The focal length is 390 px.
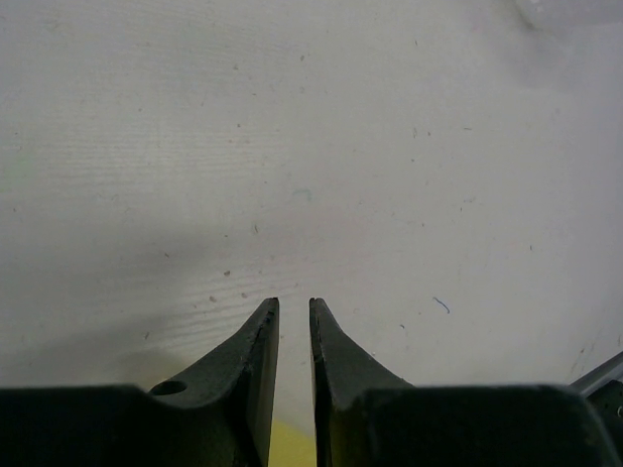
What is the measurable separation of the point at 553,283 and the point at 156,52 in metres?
0.412

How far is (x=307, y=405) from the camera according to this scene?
0.243 metres

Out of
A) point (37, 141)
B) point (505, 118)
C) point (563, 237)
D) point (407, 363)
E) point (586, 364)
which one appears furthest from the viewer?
point (586, 364)

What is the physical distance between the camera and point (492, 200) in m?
0.338

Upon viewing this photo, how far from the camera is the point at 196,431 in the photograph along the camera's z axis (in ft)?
0.151

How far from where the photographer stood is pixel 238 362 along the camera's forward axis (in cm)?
8.6

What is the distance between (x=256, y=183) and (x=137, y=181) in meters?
0.062

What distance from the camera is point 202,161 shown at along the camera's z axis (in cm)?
20.5

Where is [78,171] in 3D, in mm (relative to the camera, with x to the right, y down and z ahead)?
(-104, -27, 176)

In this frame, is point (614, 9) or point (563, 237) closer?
point (614, 9)

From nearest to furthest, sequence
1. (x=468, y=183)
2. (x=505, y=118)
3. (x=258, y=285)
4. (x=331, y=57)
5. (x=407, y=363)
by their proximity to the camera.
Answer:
1. (x=258, y=285)
2. (x=331, y=57)
3. (x=407, y=363)
4. (x=468, y=183)
5. (x=505, y=118)

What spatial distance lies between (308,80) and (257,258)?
0.112 m

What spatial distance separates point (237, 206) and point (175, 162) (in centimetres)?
3.9

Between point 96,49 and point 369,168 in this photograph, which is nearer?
point 96,49

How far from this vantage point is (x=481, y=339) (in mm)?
336

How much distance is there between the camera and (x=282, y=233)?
9.08 inches

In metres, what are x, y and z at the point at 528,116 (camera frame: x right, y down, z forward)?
(0.204, -0.110, 0.364)

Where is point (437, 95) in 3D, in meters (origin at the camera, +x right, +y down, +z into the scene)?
(0.095, -0.105, 0.297)

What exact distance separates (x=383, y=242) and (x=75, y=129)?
0.624ft

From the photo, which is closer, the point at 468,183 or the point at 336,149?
the point at 336,149

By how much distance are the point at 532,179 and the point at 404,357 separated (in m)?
0.220

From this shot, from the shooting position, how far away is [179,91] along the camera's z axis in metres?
0.198

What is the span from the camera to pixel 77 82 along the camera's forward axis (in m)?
0.175
